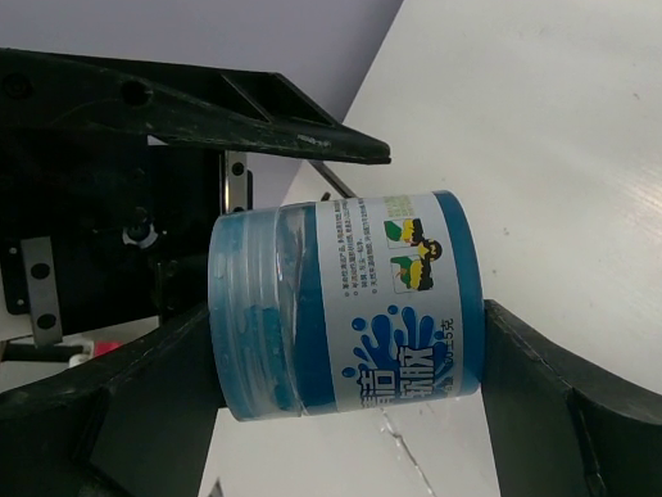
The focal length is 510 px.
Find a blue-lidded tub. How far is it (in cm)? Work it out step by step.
Position in the image: (345, 302)
Edges: (210, 320), (480, 290)
Size in the image = sqrt((480 - 210)**2 + (320 - 290)**2) = 272 px
True size ~ 6.8 cm
Distance from the camera = focal length * true size / size in the image = 510 * 6.8 / 272 = 12.8 cm
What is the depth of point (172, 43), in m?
0.660
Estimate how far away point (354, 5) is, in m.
0.744
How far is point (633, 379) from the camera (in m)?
0.365
